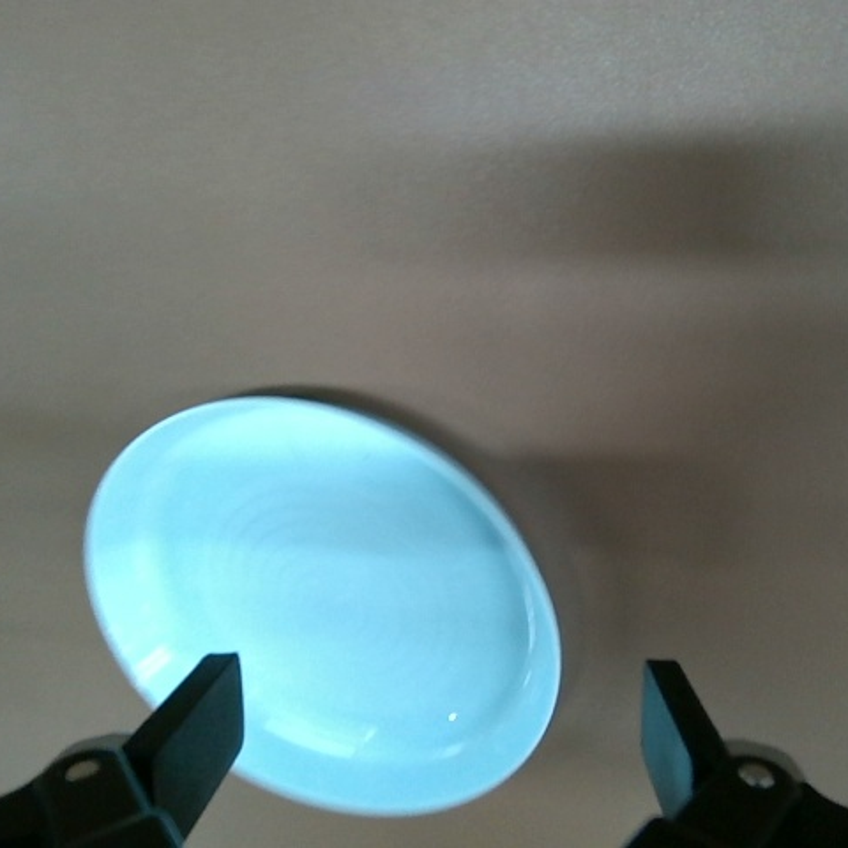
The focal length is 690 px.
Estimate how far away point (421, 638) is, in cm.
26.0
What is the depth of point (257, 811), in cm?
33.4
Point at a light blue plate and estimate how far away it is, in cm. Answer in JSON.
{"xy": [295, 534], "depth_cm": 25.5}
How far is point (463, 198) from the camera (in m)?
0.20
